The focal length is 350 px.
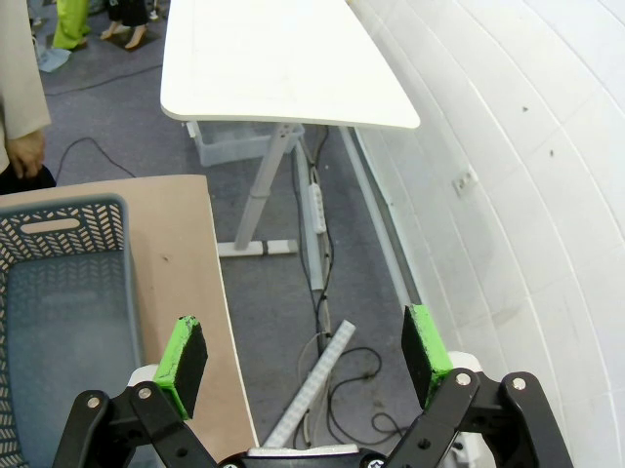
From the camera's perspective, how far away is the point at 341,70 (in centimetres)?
80.0

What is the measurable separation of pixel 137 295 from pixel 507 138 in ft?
3.867

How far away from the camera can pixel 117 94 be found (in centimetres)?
164.2

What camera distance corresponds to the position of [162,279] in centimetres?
44.7

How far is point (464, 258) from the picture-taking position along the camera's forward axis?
1.324 metres

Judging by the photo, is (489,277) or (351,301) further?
(351,301)

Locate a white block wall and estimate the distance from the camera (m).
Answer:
(508,147), 1.060 m

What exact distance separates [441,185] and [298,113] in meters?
0.914

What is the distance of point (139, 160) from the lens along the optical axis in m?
1.505

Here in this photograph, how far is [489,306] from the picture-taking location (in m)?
1.210

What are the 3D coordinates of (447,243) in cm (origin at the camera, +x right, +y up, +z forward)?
(56.0, -0.1, 140.5)

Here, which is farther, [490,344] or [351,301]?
[351,301]

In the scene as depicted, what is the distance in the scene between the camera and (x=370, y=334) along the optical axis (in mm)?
1491

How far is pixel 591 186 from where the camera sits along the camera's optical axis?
2.594 ft

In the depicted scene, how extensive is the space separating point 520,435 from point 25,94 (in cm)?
78.0

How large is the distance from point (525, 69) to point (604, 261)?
65.9cm

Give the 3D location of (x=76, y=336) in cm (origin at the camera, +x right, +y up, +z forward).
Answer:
(-30.0, -11.9, 37.0)

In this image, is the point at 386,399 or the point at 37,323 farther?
the point at 386,399
